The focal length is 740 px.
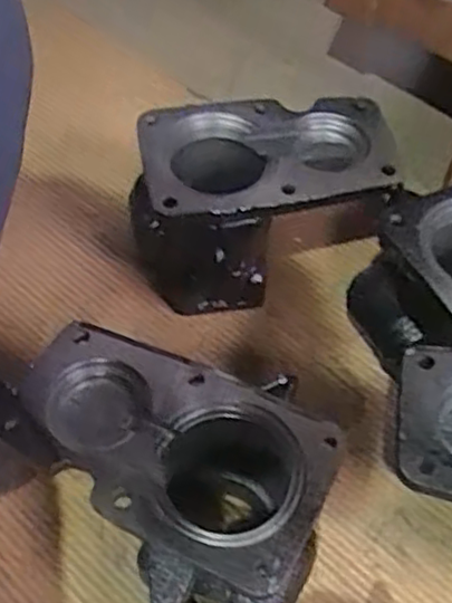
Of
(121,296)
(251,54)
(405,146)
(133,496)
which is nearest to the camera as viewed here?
(133,496)

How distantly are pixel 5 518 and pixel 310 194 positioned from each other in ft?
1.03

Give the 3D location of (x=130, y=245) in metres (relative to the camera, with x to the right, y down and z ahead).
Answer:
(-0.084, -0.049, 0.646)

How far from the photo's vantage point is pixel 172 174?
0.54m

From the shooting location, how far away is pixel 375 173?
0.55m

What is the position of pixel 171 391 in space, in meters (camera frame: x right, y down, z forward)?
(-0.032, 0.053, 0.431)

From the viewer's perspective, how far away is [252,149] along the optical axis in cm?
57.4

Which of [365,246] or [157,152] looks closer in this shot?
[157,152]

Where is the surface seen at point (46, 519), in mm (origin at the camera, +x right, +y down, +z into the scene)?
(-128, 156, 512)

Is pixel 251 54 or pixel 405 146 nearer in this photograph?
pixel 405 146

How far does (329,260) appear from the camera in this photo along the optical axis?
0.65 metres

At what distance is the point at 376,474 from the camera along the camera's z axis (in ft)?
1.78

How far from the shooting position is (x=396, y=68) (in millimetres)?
752

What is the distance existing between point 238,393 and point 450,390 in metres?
0.13

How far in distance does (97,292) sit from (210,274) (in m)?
0.10

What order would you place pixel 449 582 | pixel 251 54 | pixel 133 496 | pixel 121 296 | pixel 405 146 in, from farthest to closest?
pixel 251 54 → pixel 405 146 → pixel 121 296 → pixel 449 582 → pixel 133 496

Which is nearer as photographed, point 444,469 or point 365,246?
point 444,469

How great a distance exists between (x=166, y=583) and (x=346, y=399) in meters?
0.24

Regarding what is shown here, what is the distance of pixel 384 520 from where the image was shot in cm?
52.4

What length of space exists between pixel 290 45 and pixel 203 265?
36.8 centimetres

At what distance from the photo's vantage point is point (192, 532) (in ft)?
1.28

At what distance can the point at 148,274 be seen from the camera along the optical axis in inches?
24.80

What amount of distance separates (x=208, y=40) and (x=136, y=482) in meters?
0.70
